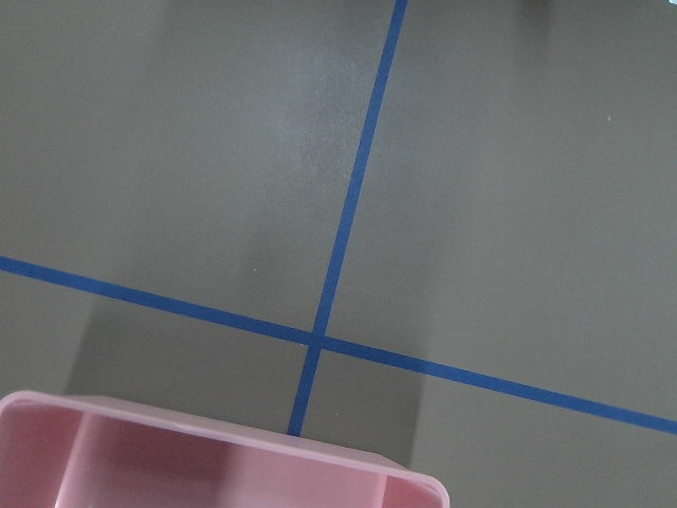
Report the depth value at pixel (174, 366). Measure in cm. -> 36.5 cm
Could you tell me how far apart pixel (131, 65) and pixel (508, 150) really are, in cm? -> 32.9 cm
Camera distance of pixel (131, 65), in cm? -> 40.7 cm
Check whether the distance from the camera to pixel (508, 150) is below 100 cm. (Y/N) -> Y
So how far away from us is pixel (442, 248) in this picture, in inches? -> 16.0 in
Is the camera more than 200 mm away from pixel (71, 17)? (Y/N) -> Y
